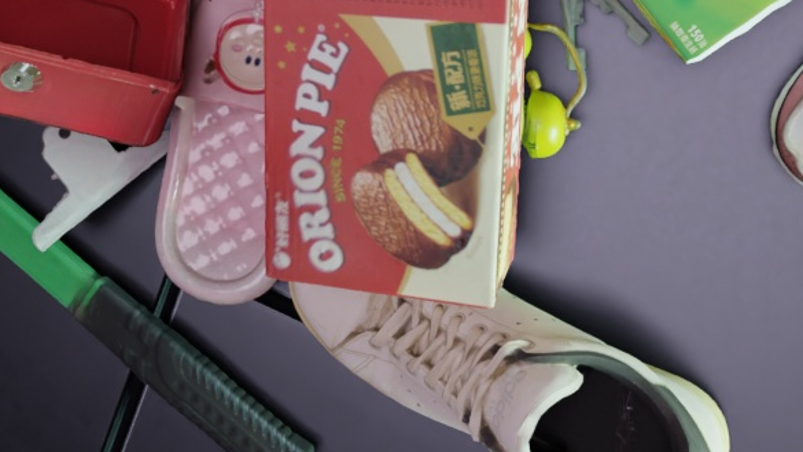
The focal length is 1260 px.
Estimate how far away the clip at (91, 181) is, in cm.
72.1
